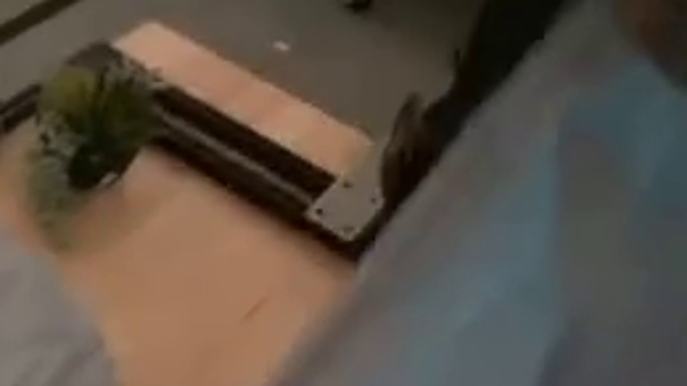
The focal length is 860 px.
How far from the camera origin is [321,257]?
2.613 feet

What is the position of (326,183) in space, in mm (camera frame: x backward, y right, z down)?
(-844, -19, -8)

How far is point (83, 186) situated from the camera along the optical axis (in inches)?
28.86

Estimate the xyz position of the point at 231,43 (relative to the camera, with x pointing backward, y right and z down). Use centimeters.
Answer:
(-261.1, -34.0, -44.1)

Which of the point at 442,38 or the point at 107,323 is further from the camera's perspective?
the point at 442,38

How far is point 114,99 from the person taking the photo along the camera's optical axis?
71.0 centimetres

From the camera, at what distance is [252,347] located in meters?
0.692

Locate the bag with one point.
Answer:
(619, 278)

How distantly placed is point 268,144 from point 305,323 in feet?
0.699

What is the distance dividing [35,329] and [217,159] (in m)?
0.280

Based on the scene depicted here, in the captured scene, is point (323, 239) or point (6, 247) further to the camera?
point (323, 239)

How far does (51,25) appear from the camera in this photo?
2420 mm

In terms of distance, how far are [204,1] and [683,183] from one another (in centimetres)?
262.4

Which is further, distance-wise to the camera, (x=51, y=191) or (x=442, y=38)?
(x=442, y=38)

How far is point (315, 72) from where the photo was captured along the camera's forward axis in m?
2.620

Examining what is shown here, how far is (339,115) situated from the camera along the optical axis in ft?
8.231

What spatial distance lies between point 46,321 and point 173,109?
30.9 centimetres

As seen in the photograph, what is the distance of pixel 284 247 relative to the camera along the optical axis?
31.08 inches
